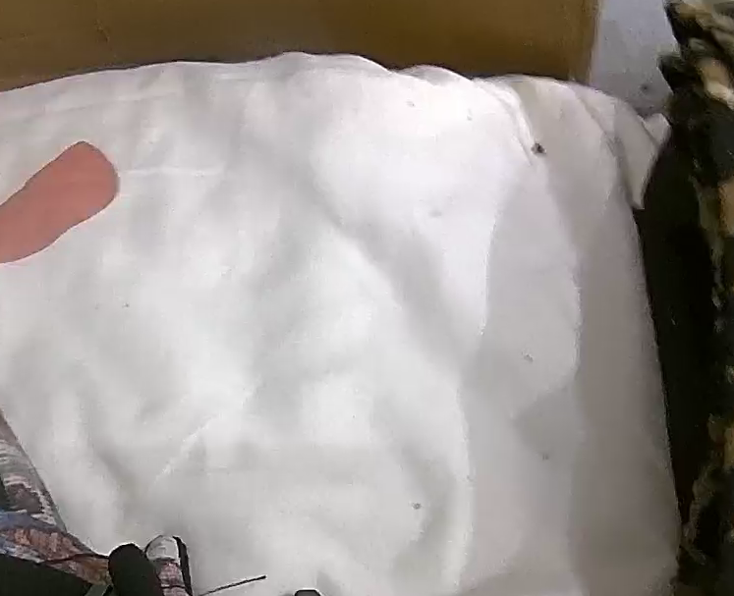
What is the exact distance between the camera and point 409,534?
16.2cm

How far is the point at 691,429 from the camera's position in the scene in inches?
6.09

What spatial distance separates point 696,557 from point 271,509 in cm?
9.9

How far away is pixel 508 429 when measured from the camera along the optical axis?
180mm

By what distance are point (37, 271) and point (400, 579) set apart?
6.47 inches

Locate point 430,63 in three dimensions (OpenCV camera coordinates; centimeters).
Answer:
(3.1, -10.4, 31.3)

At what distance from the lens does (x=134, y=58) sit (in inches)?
13.75

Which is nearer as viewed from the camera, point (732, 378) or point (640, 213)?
point (732, 378)

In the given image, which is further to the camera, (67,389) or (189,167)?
(189,167)

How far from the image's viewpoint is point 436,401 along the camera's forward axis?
0.616 feet

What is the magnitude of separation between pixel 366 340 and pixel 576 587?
89mm

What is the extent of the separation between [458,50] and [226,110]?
105 mm

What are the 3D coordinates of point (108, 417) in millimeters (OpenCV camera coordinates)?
(-71, 32, 190)

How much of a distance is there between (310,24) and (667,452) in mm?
236

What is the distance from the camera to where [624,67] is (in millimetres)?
296

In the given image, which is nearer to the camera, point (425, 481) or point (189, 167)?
point (425, 481)

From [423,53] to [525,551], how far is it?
226 mm

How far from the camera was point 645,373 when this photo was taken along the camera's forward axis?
0.597 feet

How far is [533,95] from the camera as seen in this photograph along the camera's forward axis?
0.915 feet

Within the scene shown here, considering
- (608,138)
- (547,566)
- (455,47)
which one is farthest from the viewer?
(455,47)

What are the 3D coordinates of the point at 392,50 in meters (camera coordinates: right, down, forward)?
(0.015, -0.110, 0.313)

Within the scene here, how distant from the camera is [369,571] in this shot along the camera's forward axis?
0.511 feet

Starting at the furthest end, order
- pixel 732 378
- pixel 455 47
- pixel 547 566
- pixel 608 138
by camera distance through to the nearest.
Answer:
1. pixel 455 47
2. pixel 608 138
3. pixel 547 566
4. pixel 732 378
